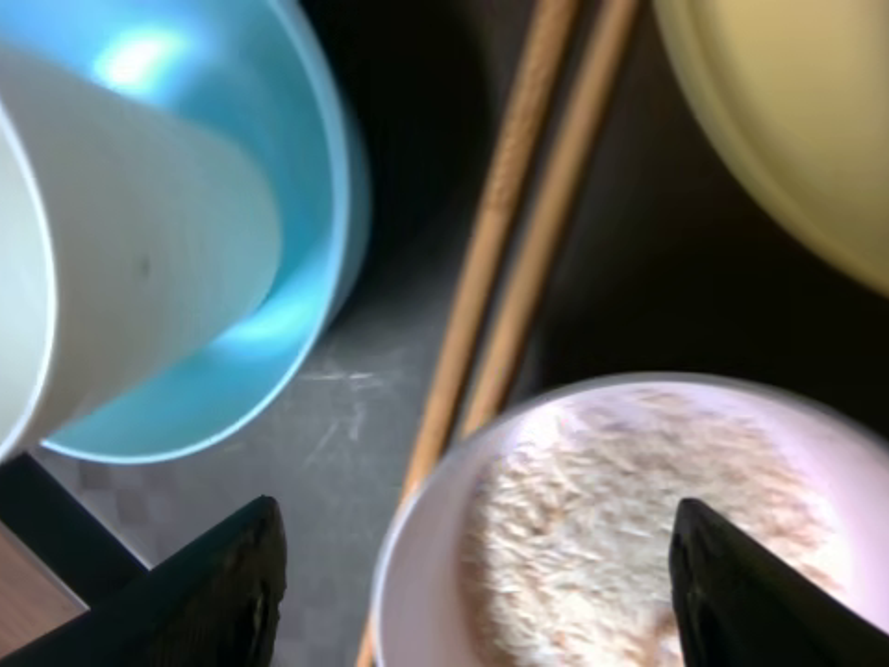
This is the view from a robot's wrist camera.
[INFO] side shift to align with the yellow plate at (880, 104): 9.4 cm to the right
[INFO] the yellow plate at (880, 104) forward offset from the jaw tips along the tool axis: 7.5 cm
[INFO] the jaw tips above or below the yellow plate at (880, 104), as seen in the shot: below
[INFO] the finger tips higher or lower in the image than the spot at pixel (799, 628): higher
